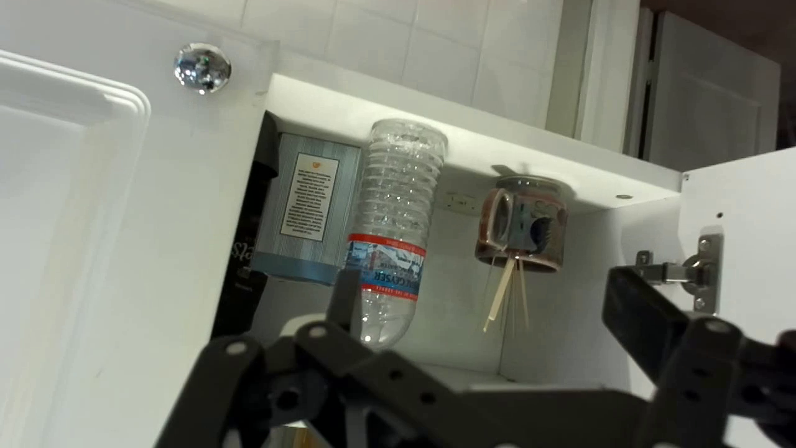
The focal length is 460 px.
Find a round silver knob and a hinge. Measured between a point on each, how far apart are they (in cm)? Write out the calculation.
Round silver knob: at (203, 66), depth ≈ 26.5 cm
Hinge: at (694, 274), depth ≈ 37.5 cm
Gap across the image ≈ 38.0 cm
Depth gap = 37.5 - 26.5 = 11.0 cm
Distance = sqrt(gap across the image^2 + depth gap^2) = sqrt(38.0^2 + 11.0^2) = 39.6 cm
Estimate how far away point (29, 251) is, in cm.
24.7
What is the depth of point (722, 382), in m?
0.09
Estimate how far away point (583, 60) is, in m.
0.73
